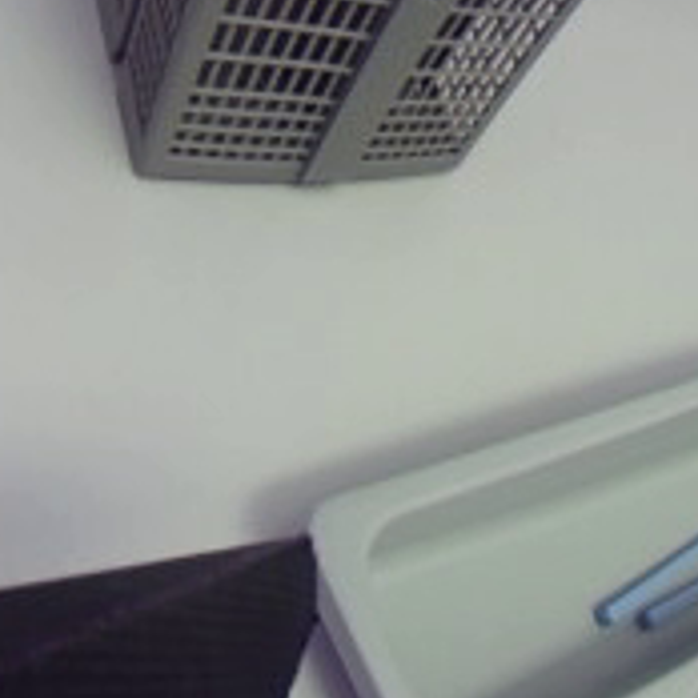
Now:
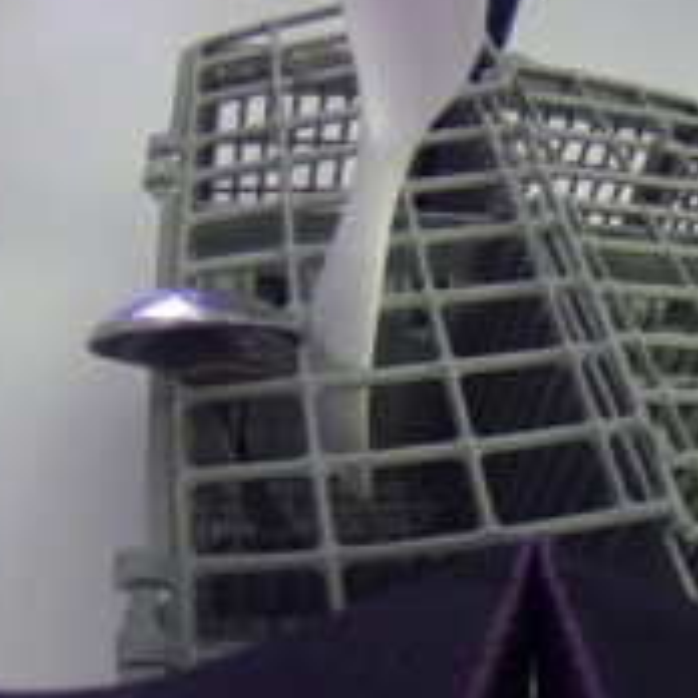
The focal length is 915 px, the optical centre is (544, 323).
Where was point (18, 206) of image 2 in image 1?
out of view
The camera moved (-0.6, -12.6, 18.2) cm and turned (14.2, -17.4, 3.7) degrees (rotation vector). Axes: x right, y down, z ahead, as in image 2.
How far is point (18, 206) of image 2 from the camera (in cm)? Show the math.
In image 1: out of view, so can't triangulate
Depth ≈ 32.3 cm
